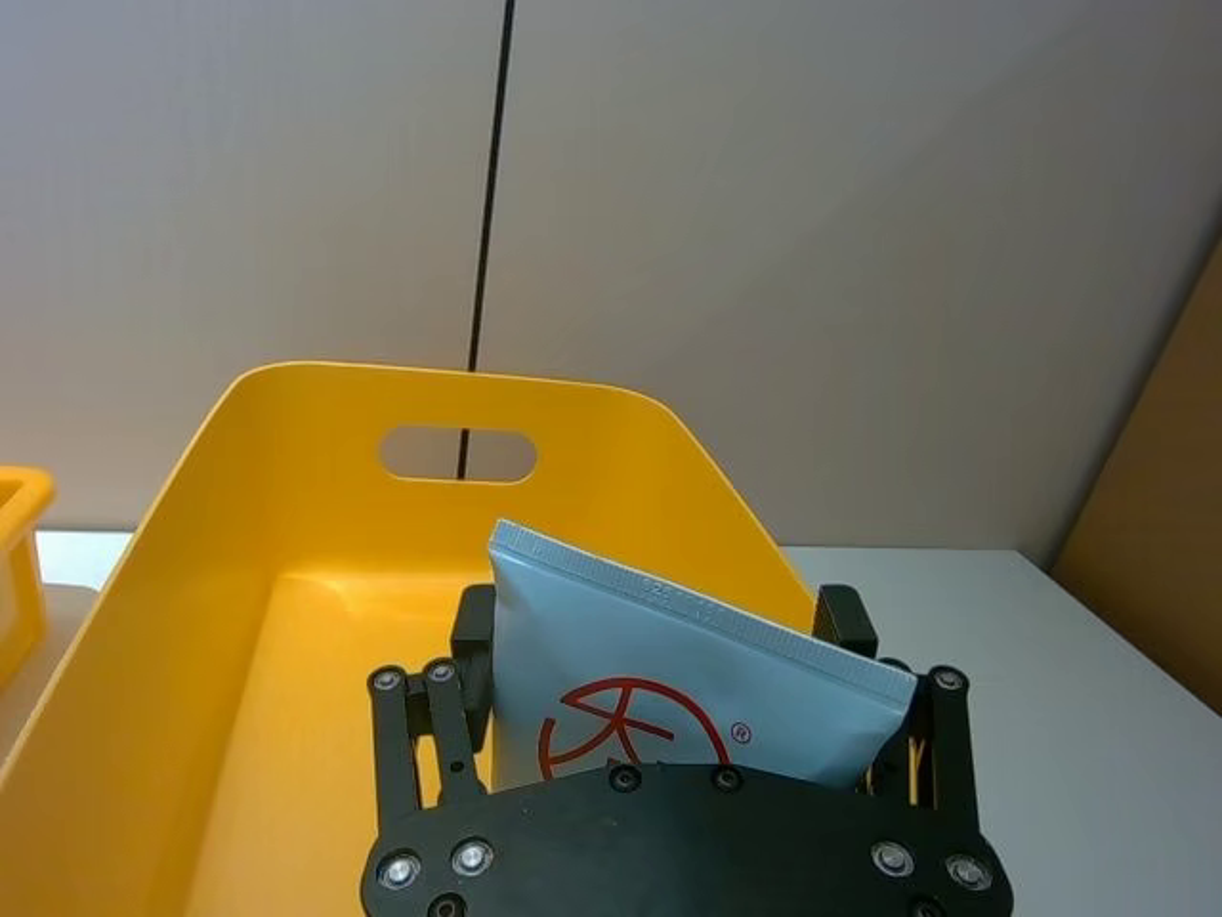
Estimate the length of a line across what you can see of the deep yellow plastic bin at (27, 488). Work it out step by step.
Actual size: about 7.7 cm
Edge pixels: (26, 469), (26, 654)
Apparent size = 654 - 469 = 185 px
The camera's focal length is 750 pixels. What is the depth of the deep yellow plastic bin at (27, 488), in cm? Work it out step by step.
Depth = focal length * actual size / apparent size = 750 * 7.7 / 185 = 31.2 cm
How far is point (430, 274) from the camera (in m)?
0.378
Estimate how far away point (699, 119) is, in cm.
37.1
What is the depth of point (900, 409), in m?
0.477
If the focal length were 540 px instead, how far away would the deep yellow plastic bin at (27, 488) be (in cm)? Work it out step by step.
Depth = focal length * actual size / apparent size = 540 * 7.7 / 185 = 22.5 cm
